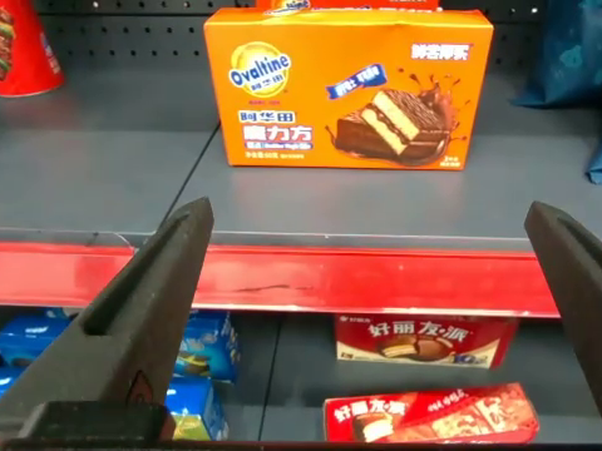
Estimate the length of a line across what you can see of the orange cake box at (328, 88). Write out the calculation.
Actual span ≈ 18.4 cm
Edges: (215, 86), (479, 91)
Span in pixels = √((479 − 215)² + (91 − 86)²) = 264 px
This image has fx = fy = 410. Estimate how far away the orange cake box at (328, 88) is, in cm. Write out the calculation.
Depth = focal length × actual span ÷ span in pixels = 410 × 18.4 ÷ 264 = 28.6 cm
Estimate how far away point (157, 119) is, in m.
0.38
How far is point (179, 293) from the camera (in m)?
0.10
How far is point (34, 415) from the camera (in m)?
0.06
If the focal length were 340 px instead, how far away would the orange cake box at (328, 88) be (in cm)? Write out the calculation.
Depth = focal length × actual span ÷ span in pixels = 340 × 18.4 ÷ 264 = 23.7 cm
